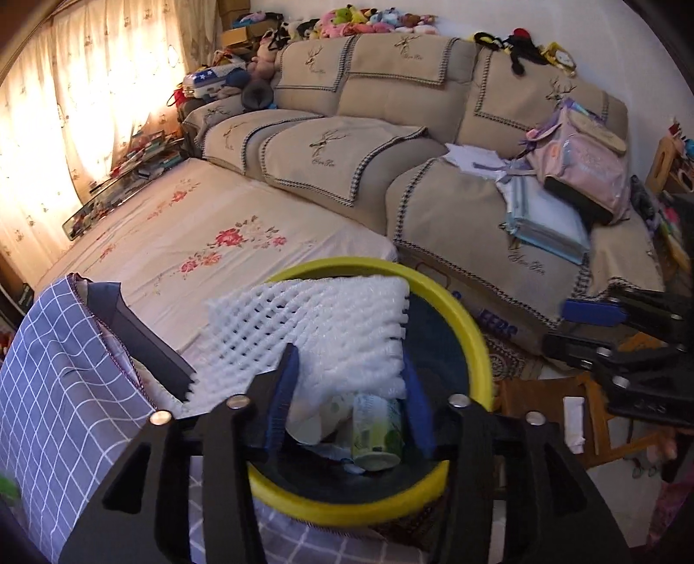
**Question:** Which is closer: the spot at pixel (472, 84), the spot at pixel (414, 494)? Reply in plain English.
**Answer:** Looking at the spot at pixel (472, 84) and the spot at pixel (414, 494), what sits nearer the lens is the spot at pixel (414, 494).

**Question:** How far off is the spot at pixel (323, 325) from whoever took this picture? Reply in plain English.
**Answer:** Along the camera's viewing axis, the spot at pixel (323, 325) is 0.139 m out.

**Question:** camera-to-spot at pixel (242, 83) minus camera-to-spot at pixel (471, 386)? Reply in plain English.
**Answer:** The distance from the camera to the spot at pixel (242, 83) minus the distance to the spot at pixel (471, 386) comes out to 1.261 m.

**Question:** Give me the depth of the spot at pixel (379, 408). Reply in plain English.
**Answer:** In this image, the depth of the spot at pixel (379, 408) is roughly 0.281 m.

